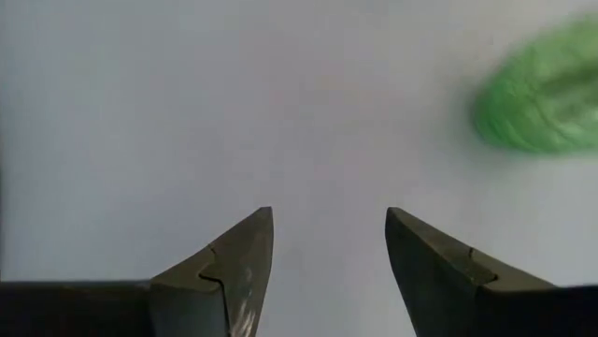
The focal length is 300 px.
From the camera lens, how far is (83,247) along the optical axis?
17.4 cm

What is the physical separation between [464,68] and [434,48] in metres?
0.027

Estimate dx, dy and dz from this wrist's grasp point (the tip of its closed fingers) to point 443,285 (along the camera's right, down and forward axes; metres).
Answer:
(0.022, 0.008, -0.040)

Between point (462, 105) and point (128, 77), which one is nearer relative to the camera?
point (128, 77)

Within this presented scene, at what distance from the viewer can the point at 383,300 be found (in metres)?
0.190

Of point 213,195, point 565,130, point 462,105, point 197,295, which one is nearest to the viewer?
point 197,295

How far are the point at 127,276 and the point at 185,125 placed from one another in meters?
0.096

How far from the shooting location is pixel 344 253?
7.55 inches

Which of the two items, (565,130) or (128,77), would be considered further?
(128,77)

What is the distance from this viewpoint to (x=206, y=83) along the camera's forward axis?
0.197 metres

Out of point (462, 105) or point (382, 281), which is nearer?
point (382, 281)

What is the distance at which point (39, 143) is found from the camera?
180 mm

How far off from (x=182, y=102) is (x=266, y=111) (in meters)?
0.054

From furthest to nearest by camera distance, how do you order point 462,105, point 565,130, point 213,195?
point 462,105 → point 213,195 → point 565,130

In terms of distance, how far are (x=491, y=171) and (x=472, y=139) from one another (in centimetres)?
2.7

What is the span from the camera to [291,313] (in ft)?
0.598

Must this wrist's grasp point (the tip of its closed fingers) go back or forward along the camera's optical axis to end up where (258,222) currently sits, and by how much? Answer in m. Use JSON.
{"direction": "back", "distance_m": 0.021}

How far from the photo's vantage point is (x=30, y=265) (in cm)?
17.0

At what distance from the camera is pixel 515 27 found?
23.1 centimetres

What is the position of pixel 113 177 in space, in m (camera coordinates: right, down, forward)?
(-0.116, 0.004, 0.182)

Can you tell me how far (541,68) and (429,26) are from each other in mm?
85

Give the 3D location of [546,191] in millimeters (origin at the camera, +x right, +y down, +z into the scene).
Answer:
(174, 15, 214)

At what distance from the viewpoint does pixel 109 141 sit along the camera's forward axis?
0.185m

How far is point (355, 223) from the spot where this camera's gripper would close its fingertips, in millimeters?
91

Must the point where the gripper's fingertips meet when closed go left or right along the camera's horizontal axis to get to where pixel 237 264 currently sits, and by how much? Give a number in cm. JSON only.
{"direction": "left", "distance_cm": 2.5}

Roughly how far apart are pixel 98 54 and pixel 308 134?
14.5 centimetres

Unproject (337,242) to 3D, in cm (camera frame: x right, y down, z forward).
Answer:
(2.2, 4.6, 19.2)
